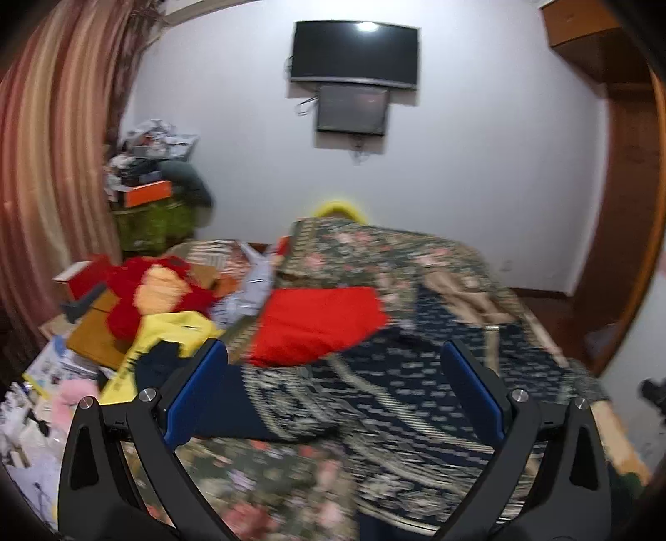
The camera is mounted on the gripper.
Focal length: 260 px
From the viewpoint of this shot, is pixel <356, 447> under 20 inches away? Yes
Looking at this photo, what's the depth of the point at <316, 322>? 18.2 inches
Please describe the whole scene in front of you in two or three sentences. I see a cluttered bedroom with a bed covered in floral and dark patterned fabrics, with a bright red cloth lying on top. Piles of clothes, boxes and other items are heaped on the left near a striped curtain. Two dark rectangular panels, one above the other, are mounted on the pale wall at the back, and there is a brown wooden door frame on the right.
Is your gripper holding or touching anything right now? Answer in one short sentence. No, the gripper is open and there is nothing between its fingers.
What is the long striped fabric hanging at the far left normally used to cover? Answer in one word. Window
